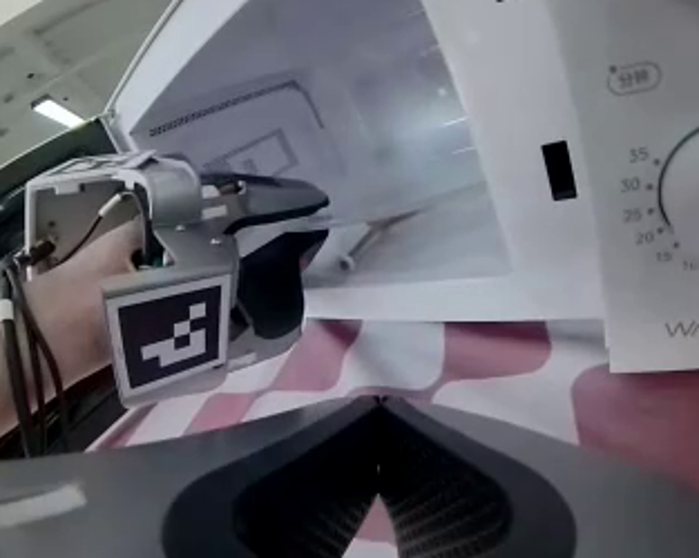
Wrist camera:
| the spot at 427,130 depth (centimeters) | 39.4 |
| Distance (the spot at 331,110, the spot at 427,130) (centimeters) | 14.2 |
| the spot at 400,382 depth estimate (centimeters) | 21.3 |
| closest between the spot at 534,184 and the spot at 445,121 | spot at 534,184 |
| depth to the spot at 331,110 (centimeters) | 44.0 |
